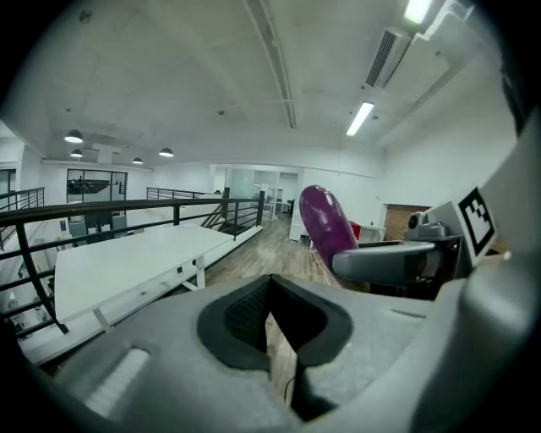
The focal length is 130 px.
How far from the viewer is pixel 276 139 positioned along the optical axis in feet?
12.70

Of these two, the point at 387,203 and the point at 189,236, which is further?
the point at 387,203

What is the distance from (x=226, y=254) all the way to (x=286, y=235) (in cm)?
226.6

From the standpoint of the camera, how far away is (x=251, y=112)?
125.82 inches

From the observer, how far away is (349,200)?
11.832ft

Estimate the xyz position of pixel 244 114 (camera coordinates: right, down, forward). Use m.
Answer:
(-0.808, -3.140, 3.347)

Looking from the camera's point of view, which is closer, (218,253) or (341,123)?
(218,253)

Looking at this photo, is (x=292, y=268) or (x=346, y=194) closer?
(x=292, y=268)

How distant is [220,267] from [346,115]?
4.48m

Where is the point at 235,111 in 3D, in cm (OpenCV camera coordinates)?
(-104.6, -309.3, 311.5)

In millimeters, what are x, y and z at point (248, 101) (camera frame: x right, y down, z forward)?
(-578, -2911, 2623)

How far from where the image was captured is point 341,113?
2.54 m

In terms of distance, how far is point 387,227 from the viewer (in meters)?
3.10

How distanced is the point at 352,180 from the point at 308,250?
100.83 inches

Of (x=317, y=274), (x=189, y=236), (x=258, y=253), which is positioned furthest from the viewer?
(x=258, y=253)

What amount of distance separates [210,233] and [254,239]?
2.28m

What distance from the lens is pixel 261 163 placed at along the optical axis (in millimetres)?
4100

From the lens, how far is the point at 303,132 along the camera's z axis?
3.64 metres

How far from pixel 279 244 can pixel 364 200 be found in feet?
9.84

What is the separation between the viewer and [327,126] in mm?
3294

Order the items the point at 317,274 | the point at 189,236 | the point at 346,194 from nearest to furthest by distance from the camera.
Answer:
the point at 189,236
the point at 317,274
the point at 346,194

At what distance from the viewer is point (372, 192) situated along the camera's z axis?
3.37 m

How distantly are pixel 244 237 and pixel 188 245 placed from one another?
2368mm
